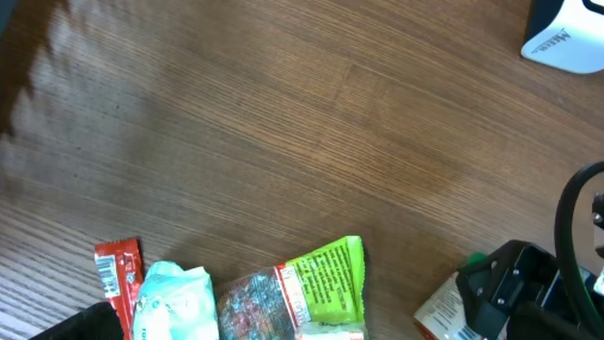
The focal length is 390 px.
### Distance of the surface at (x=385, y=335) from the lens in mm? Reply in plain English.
From the viewpoint of this photo, the surface at (x=385, y=335) is 346mm away.

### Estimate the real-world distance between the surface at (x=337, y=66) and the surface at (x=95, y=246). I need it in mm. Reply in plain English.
The distance from the surface at (x=337, y=66) to the surface at (x=95, y=246) is 255mm.

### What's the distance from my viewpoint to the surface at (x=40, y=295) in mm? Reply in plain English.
The distance from the camera to the surface at (x=40, y=295) is 309mm.

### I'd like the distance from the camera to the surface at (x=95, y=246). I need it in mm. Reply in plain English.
From the viewpoint of this photo, the surface at (x=95, y=246) is 316mm away.

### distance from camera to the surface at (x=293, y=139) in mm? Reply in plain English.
From where the picture was taken, the surface at (x=293, y=139) is about 344mm away.

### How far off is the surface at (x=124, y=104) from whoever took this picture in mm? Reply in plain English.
The surface at (x=124, y=104) is at a depth of 325mm.

